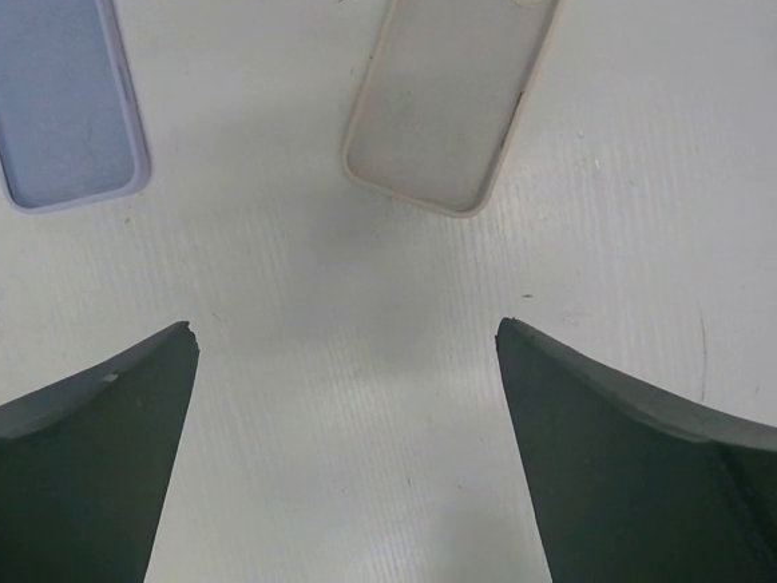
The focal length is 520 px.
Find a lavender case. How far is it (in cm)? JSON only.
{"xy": [48, 75], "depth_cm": 26.3}
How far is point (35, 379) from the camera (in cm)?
28.7
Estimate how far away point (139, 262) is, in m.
0.275
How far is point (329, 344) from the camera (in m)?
0.276
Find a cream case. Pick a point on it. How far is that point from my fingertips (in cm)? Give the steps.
Where the fingertips would meet: pixel (345, 331), depth ≈ 14.9 cm
Cream case: pixel (456, 75), depth ≈ 25.0 cm
Forward = object depth − fingertip depth = 25.0 − 14.9 = 10.1 cm
Right of the fingertips ≈ 5.2 cm
Down from the fingertips ≈ -11.1 cm
Straight-line distance = √(forward² + right² + down²) = √(10.1² + 5.2² + (-11.1)²) = 15.9 cm
